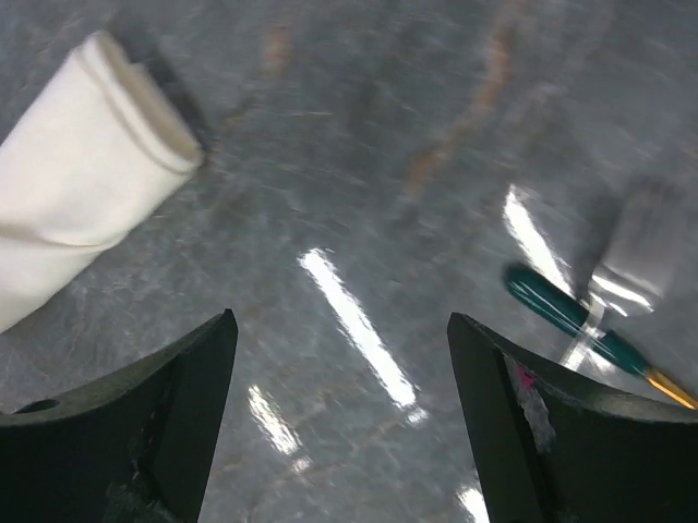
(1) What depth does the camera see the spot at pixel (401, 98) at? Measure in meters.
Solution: Approx. 0.22 meters.
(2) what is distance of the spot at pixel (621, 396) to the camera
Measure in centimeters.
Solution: Approx. 8 centimeters.
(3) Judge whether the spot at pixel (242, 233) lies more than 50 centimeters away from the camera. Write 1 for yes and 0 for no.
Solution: 0
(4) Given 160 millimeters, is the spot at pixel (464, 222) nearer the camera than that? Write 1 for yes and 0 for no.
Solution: 0
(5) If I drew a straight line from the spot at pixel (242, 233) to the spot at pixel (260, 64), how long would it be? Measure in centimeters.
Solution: Approx. 9 centimeters.
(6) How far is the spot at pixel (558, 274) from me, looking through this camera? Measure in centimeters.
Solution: Approx. 22 centimeters.
